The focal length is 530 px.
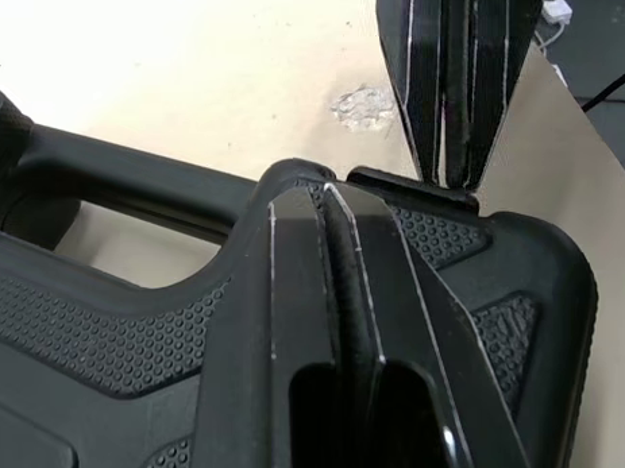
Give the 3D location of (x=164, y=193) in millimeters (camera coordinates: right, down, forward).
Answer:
(-45, -12, 158)

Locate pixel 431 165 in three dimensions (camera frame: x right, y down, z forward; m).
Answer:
(0.029, -0.017, 0.132)

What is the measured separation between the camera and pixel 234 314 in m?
0.069

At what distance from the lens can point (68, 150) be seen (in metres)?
0.159

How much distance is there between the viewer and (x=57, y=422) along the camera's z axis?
9.1 centimetres

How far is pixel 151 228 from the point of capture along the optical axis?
0.198m

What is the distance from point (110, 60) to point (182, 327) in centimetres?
22.7

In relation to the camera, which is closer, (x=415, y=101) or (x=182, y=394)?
(x=182, y=394)

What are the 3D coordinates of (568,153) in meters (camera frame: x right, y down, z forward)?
(0.098, -0.031, 0.203)

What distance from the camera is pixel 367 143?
20.9cm

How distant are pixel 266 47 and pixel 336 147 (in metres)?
0.080

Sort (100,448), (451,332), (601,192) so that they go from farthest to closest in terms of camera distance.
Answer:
(601,192)
(100,448)
(451,332)

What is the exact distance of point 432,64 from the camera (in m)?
0.122

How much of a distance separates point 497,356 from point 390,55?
72 millimetres

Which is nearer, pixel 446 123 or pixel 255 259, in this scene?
pixel 255 259

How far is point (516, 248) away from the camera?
0.105m

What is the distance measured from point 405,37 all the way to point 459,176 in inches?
1.38

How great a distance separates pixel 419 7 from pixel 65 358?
0.351 feet

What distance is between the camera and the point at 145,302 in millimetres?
103

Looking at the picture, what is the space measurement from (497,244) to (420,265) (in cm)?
4.0

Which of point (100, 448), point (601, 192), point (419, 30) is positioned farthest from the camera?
point (601, 192)

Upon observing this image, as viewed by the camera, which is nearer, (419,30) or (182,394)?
(182,394)

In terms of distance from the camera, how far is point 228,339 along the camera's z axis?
0.215 ft
